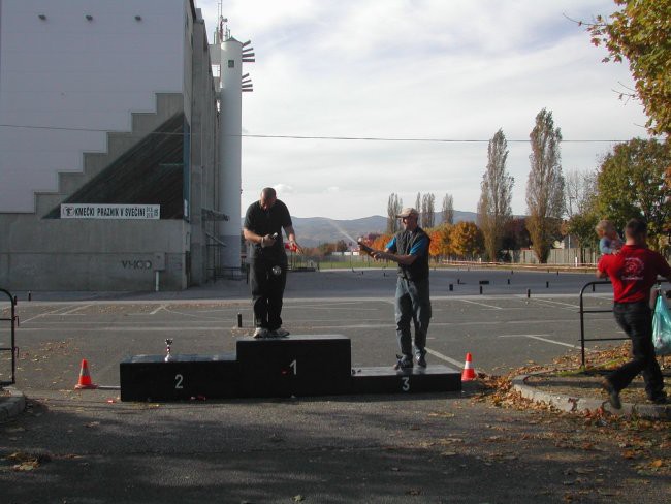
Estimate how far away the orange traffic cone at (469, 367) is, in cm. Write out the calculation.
Edge pixels: (468, 352), (468, 381)
Real span ≈ 39.4 cm
Span in the image = 381 − 352 = 29 px
Focal length ≈ 710 px
Depth = focal length × real span / span in the image = 710 × 39.4 / 29 = 964.6 cm
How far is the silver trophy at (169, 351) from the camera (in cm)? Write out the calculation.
Edge pixels: (169, 338), (168, 361)
Real span ≈ 28.3 cm
Span in the image = √((169 − 168)² + (361 − 338)²) = 23 px
Depth = focal length × real span / span in the image = 710 × 28.3 / 23 = 873.6 cm
